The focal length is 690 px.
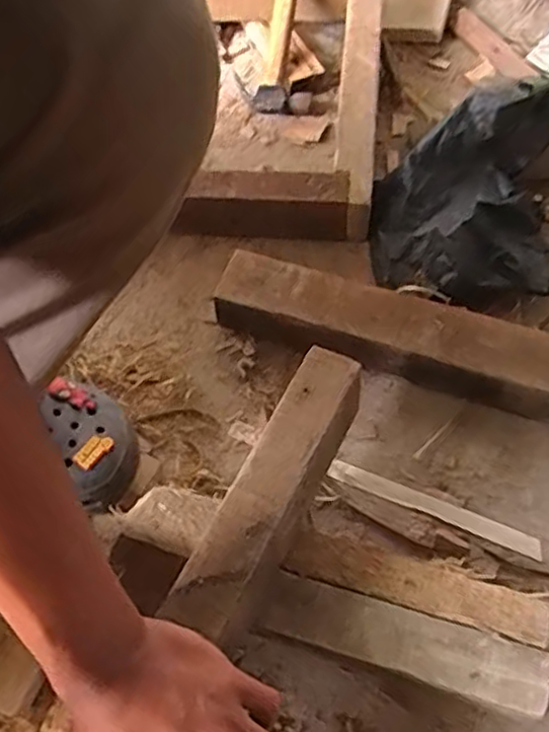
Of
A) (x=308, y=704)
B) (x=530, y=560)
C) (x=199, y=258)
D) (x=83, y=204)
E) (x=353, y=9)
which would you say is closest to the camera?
(x=83, y=204)

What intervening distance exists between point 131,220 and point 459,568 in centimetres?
34.4

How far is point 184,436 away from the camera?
0.621 m

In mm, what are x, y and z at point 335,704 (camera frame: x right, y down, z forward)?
(45, 249, 500)

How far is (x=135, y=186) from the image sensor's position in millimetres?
280

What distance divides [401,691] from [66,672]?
0.272m

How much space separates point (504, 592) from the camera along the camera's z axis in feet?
1.586

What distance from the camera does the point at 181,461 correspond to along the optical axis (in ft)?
1.994

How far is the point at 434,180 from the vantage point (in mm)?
727

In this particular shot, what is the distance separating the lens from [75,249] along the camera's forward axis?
0.303 meters

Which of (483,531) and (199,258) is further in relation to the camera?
(199,258)

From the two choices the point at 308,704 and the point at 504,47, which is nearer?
the point at 308,704

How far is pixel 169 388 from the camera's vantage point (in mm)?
639

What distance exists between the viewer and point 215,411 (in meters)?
0.630

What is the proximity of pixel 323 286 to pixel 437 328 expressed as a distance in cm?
11.2

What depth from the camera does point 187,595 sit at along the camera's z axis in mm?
422

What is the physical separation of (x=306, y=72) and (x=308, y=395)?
0.503m

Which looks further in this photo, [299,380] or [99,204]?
[299,380]

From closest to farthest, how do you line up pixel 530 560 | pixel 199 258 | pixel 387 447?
pixel 530 560 → pixel 387 447 → pixel 199 258

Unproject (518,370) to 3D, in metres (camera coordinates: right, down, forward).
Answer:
(0.208, 0.005, 0.600)

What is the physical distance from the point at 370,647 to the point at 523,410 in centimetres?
26.5

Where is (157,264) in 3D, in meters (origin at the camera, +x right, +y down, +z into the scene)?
(-0.125, -0.108, 0.736)

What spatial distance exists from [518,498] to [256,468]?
0.818 feet
